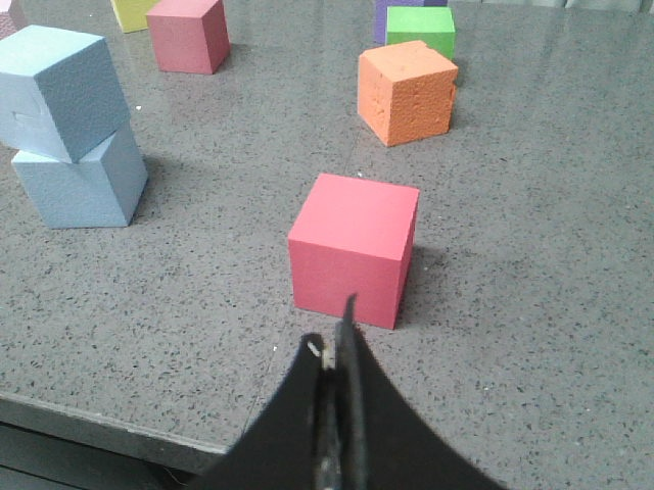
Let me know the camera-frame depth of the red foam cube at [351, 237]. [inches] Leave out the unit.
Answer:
10.5
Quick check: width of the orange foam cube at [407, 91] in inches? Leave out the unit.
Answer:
3.3
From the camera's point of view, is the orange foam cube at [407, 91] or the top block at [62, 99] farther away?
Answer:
orange foam cube
